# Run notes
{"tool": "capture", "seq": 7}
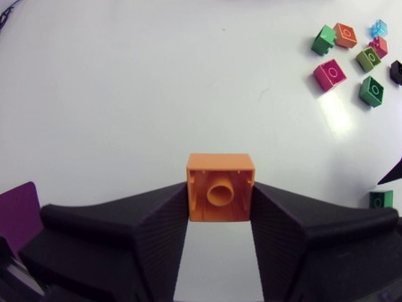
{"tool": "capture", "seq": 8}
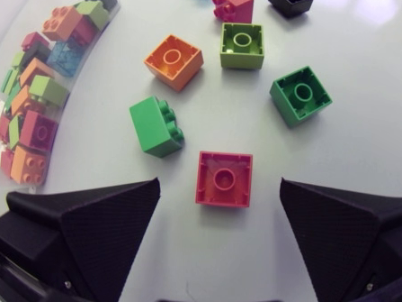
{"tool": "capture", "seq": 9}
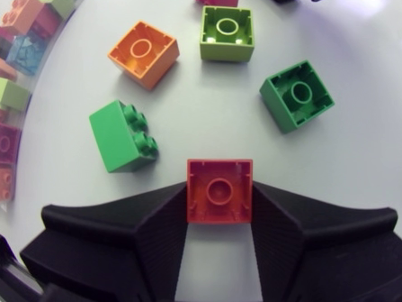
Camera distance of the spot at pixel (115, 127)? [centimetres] About 9.2cm
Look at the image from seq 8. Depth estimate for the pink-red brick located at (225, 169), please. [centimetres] About 11.8cm
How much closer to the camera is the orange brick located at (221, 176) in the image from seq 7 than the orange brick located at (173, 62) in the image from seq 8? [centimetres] 4.7cm
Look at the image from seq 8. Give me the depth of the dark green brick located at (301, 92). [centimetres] About 12.7cm
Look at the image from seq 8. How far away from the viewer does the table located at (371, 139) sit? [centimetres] About 12.6cm
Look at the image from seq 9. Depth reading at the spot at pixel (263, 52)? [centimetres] About 12.5cm
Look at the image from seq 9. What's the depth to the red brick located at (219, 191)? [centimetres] About 10.0cm
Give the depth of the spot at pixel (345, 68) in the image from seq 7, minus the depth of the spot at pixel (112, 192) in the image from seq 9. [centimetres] 10.0cm
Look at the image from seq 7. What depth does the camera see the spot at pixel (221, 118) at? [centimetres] About 22.1cm
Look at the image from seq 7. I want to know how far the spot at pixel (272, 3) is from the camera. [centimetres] About 24.0cm
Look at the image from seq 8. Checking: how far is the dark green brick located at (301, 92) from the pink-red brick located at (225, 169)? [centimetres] About 7.7cm
